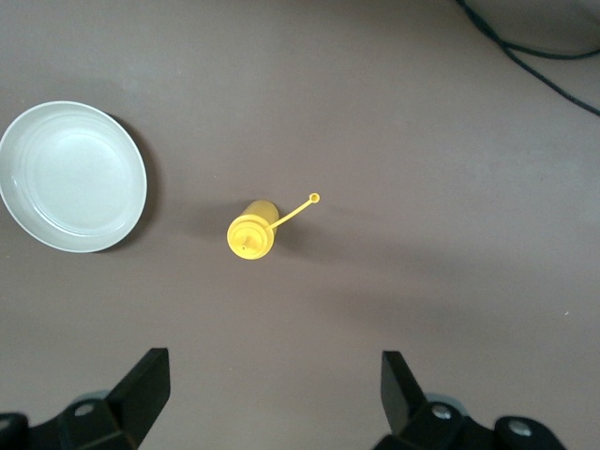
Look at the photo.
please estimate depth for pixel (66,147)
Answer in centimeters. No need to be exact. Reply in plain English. Pixel (66,147) is at a depth of 49 cm.
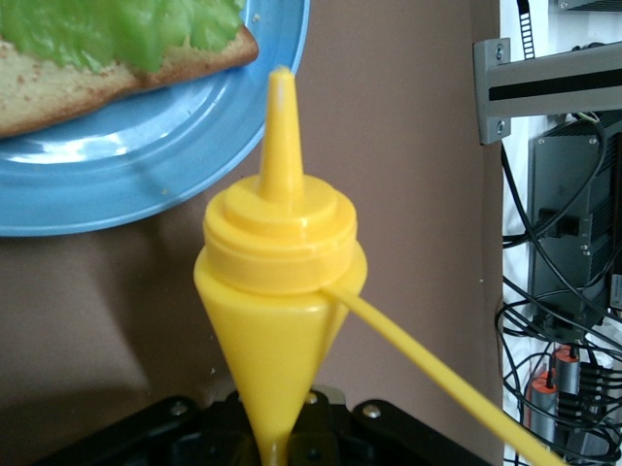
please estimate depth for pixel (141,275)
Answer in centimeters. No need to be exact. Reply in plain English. Pixel (141,275) is at a depth of 16 cm.
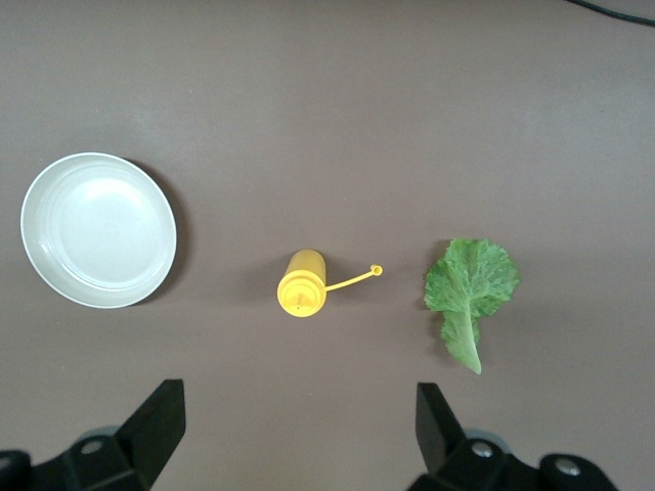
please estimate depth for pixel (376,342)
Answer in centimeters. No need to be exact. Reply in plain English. Pixel (376,342) is at a depth of 54 cm.
